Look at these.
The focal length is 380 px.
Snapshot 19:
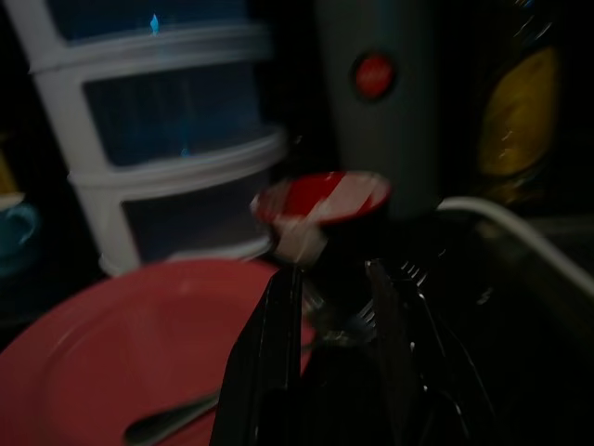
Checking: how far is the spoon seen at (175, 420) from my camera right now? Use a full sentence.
Measured from the camera, the spoon seen at (175, 420) is 21.3 centimeters away.
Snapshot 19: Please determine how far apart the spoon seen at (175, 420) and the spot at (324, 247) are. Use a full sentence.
Going straight from the spoon seen at (175, 420) to the spot at (324, 247) covers 16.2 centimeters.
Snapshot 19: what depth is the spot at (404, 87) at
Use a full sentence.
Looking through the camera, the spot at (404, 87) is about 38.0 centimeters away.
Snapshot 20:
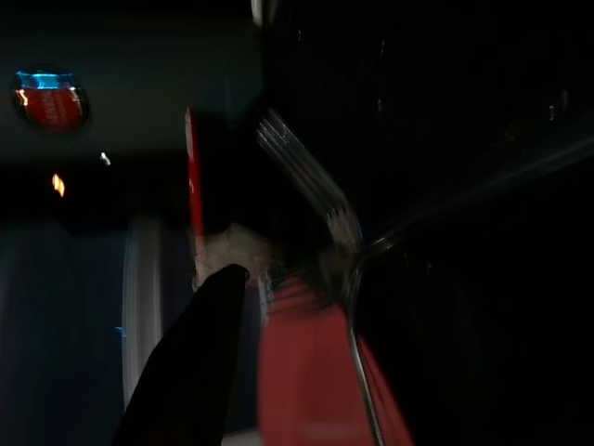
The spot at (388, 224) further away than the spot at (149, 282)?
No.
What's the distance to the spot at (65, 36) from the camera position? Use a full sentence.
The z-distance from the camera to the spot at (65, 36) is 27.1 centimeters.
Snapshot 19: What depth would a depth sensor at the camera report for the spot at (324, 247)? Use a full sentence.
The spot at (324, 247) has a depth from the camera of 31.3 centimeters.
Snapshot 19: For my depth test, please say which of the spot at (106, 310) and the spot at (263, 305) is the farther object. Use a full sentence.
In terms of distance to the camera, between the spot at (106, 310) and the spot at (263, 305) the larger belongs to the spot at (106, 310).
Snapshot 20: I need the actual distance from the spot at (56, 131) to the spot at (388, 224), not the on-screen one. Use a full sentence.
A straight line from the spot at (56, 131) to the spot at (388, 224) would be 28.9 centimeters long.
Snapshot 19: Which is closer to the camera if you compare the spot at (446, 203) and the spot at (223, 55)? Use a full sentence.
Checking the spot at (446, 203) against the spot at (223, 55), the one with less depth is the spot at (223, 55).
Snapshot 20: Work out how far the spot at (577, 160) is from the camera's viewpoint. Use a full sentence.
From the lens, the spot at (577, 160) is about 6.2 centimeters away.
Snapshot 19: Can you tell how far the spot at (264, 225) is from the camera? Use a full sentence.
The range from the camera to the spot at (264, 225) is 33.2 centimeters.
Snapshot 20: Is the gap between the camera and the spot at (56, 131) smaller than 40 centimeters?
Yes.
